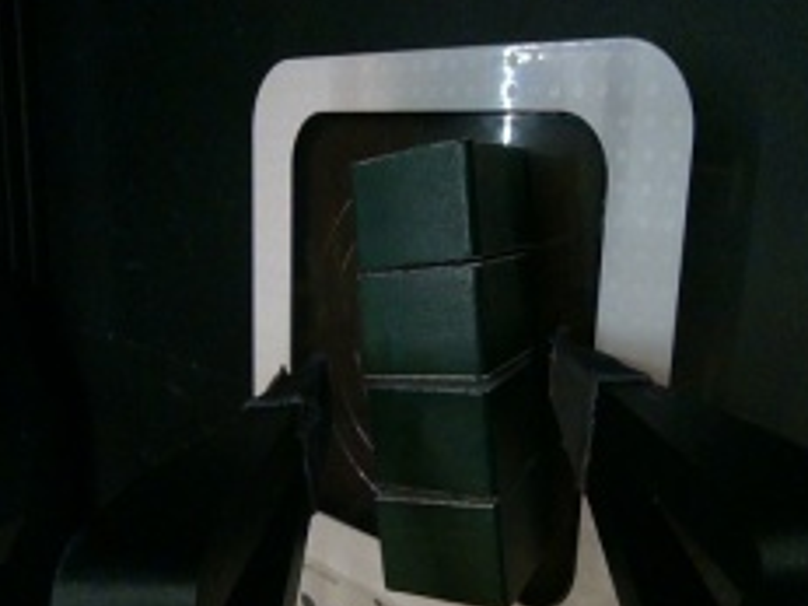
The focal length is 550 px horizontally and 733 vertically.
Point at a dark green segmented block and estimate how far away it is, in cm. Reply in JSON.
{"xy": [456, 201], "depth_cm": 13.5}
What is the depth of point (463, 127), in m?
0.173
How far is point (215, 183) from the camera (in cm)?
27.1
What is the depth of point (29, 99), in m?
0.351
